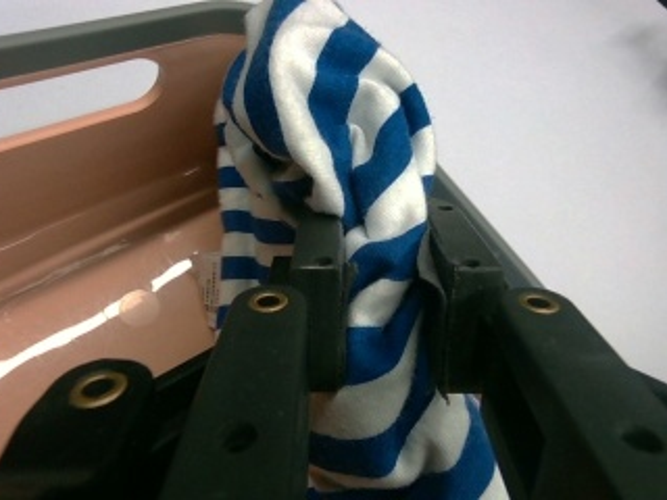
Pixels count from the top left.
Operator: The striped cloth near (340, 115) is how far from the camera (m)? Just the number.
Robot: 0.105
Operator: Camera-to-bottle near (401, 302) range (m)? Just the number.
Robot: not in the image
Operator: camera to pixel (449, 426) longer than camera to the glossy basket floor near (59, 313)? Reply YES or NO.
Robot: NO
